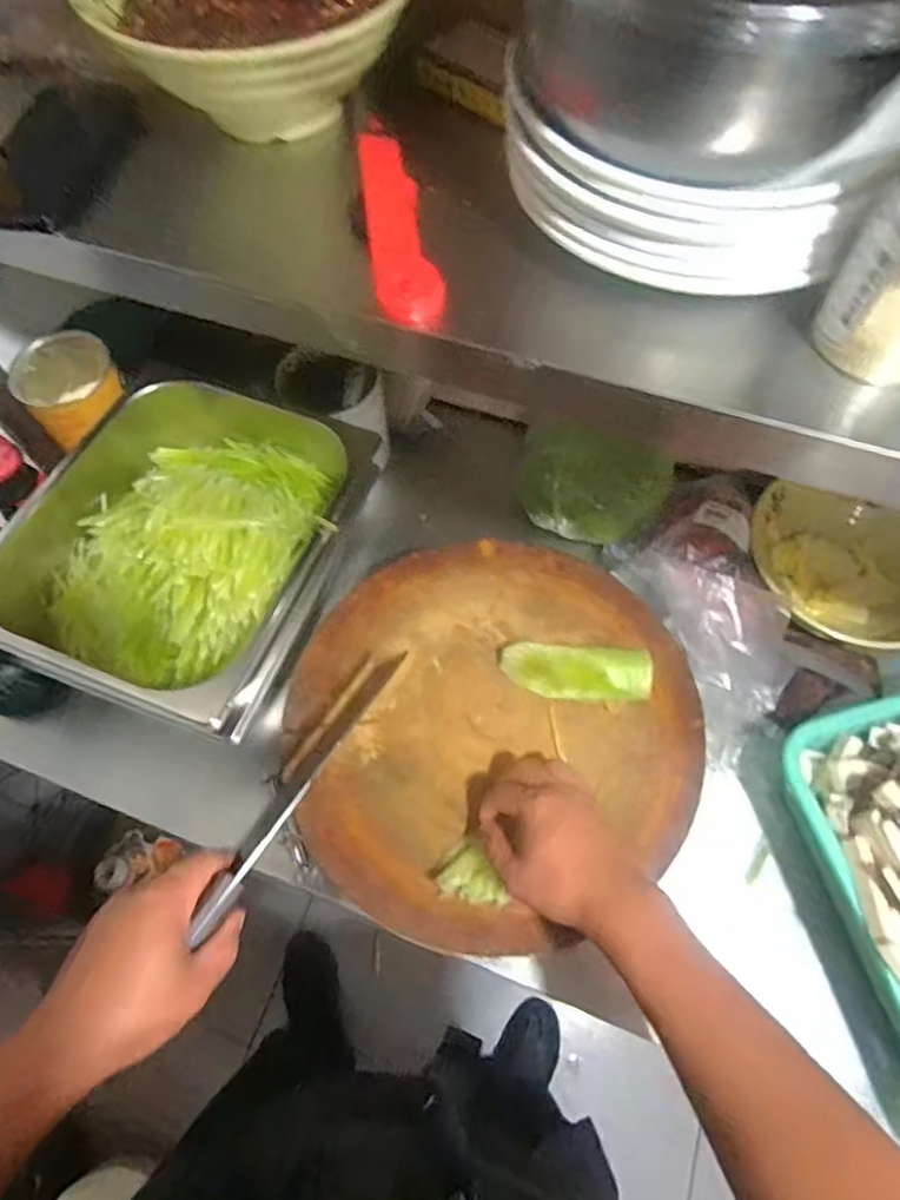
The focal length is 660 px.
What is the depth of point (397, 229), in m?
0.392
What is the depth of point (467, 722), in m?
0.558
